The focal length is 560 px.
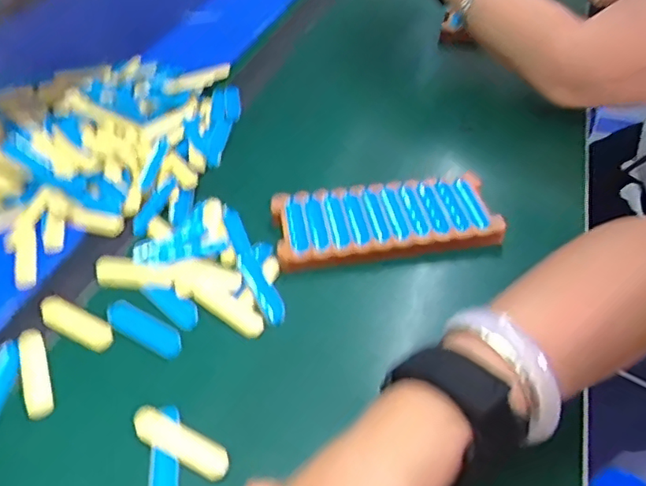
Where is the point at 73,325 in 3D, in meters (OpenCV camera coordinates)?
(-0.175, 0.058, 0.396)

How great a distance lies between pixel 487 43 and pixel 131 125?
0.396 meters

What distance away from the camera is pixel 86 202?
491mm

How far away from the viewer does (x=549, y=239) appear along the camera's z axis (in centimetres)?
70.1

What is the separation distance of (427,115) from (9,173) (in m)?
0.520

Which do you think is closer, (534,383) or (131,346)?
(534,383)

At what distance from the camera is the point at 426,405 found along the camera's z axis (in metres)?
0.218

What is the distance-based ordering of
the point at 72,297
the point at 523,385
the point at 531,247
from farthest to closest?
the point at 531,247 > the point at 72,297 > the point at 523,385

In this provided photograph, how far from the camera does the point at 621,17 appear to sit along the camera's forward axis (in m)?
0.546

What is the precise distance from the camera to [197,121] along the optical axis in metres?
0.576

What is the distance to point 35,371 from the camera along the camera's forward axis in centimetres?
36.6

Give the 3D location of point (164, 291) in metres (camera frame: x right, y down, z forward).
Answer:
(-0.117, 0.036, 0.414)

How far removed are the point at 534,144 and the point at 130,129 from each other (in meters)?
0.432

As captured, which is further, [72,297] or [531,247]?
[531,247]

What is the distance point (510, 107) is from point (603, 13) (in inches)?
4.84

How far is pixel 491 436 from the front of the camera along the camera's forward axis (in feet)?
0.716

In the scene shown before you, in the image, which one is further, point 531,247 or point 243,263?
point 531,247

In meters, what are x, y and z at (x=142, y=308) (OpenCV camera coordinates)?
(-0.130, 0.048, 0.407)

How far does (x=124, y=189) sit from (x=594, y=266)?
39.1cm

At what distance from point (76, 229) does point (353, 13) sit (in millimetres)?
464

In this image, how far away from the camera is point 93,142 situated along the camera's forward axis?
54.5cm

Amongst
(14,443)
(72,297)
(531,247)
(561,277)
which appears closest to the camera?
(561,277)

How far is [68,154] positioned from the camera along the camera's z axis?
52.9 centimetres
